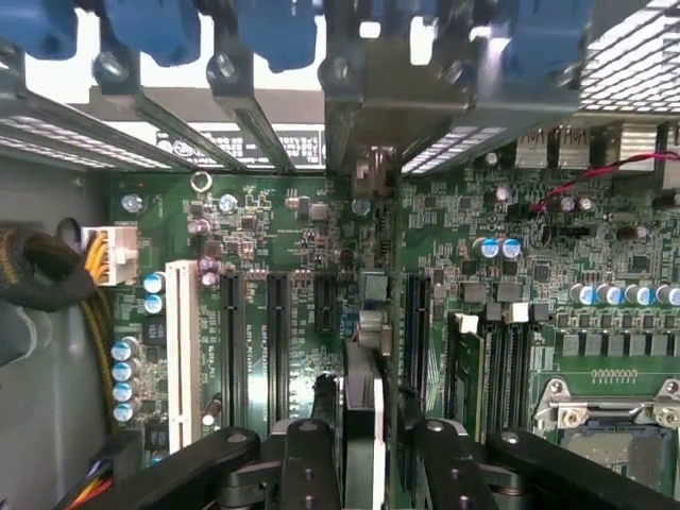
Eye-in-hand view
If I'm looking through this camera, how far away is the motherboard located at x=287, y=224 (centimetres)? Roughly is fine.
18

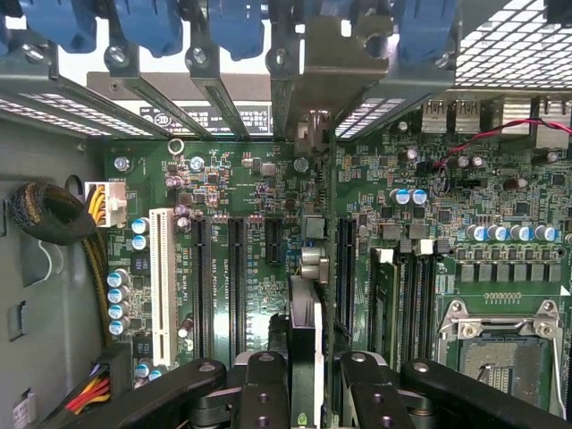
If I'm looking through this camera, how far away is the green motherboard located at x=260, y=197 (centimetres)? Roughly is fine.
20

